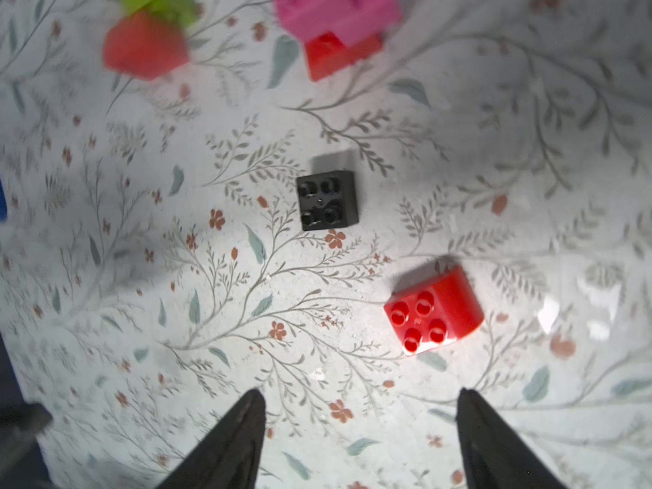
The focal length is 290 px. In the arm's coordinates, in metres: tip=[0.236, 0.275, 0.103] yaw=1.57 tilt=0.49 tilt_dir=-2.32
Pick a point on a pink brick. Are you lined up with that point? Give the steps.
Pink brick: at (309, 9)
Going straight down, the gripper lands at: (415, 318)
Error right in the image: about -0.047 m
Error up in the image: about 0.145 m
Image right, in the arm's axes = (cos(yaw), sin(yaw)) = (cos(1.57), sin(1.57)) = (0.001, 1.000)
Image up, in the arm's axes = (-sin(yaw), cos(yaw)) = (-1.000, 0.001)
Move = error right * image right + error up * image up = -0.047 * (0.001, 1.000) + 0.145 * (-1.000, 0.001) = (-0.145, -0.047) m
Goal = tip + move = (0.236, 0.275) + (-0.145, -0.047) = (0.091, 0.228) m
Distance to move = sqrt((-0.145)^2 + (-0.047)^2) = 0.152 m
Lined up (within 0.02 m)? 0.152 >= 0.02, so no
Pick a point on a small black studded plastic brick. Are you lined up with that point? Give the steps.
Small black studded plastic brick: at (327, 197)
Going straight down, the gripper lands at: (415, 318)
Error right in the image: about -0.056 m
Error up in the image: about 0.064 m
Image right, in the arm's axes = (cos(yaw), sin(yaw)) = (cos(1.57), sin(1.57)) = (0.001, 1.000)
Image up, in the arm's axes = (-sin(yaw), cos(yaw)) = (-1.000, 0.001)
Move = error right * image right + error up * image up = -0.056 * (0.001, 1.000) + 0.064 * (-1.000, 0.001) = (-0.064, -0.056) m
Goal = tip + move = (0.236, 0.275) + (-0.064, -0.056) = (0.172, 0.219) m
Distance to move = sqrt((-0.064)^2 + (-0.056)^2) = 0.085 m
Lined up (within 0.02 m)? 0.085 >= 0.02, so no
